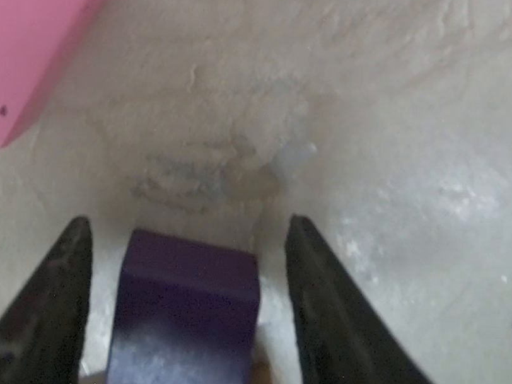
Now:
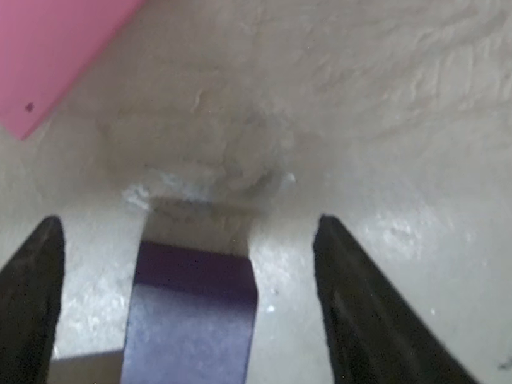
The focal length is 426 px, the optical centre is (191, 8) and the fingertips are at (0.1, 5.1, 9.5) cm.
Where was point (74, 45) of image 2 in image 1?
[39, 35]
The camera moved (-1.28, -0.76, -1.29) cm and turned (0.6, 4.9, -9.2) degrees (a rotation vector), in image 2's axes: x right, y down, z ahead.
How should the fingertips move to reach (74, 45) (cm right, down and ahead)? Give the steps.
Same point in image 1: (39, 35)
Lens distortion: small
With the camera's turn undone = (39, 35) rotated by (-0.6, -4.9, 9.2) degrees = (-6, 12)
Disparity in x = -6 - 74 = -80 px
Pixels from centre = -6 - 191 = -197 px
Depth = (focal length * move right - pixels from centre * move ahead) / disparity = (426 * (-1.28) - (-197) * (-1.29)) / (-80) = (-545.28 - 254.13) / (-80) = -799.41 / (-80) = 10.0 cm
Right of the camera = (x - centre x) * depth / focal length = (74 - 191) * 10.0 / 426 = -2.7 cm
Down from the camera = (y - centre y) * depth / focal length = (45 - 8) * 10.0 / 426 = 0.9 cm
From the fingertips = (right, down, depth) - fingertips = (-2.7, 0.9, 10.0) - (0.1, 5.1, 9.5) = (-2.8, -4.2, 0.5) cm
Between the fingers? no
